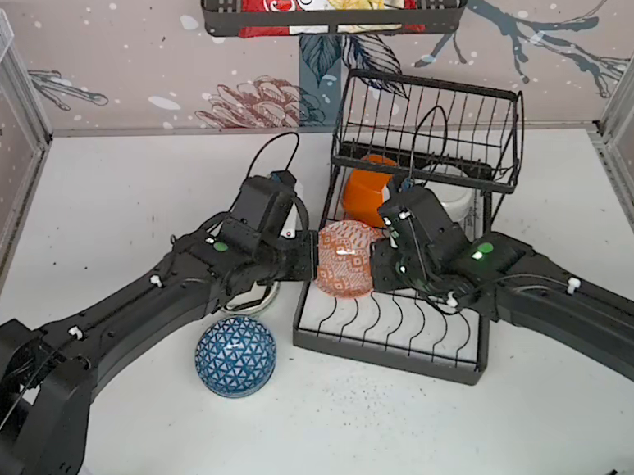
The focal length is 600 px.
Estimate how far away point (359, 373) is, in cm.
90.3
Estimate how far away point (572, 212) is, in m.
1.102
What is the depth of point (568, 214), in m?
1.098
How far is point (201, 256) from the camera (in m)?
0.621
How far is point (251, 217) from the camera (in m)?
0.672
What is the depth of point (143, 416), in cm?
86.2
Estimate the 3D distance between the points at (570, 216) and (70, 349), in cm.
92.9
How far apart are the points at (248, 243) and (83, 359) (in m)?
0.244
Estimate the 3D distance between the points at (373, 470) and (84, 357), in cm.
51.8
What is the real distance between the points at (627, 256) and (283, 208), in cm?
70.7
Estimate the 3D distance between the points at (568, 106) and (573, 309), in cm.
79.5
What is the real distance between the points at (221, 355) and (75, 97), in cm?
63.4
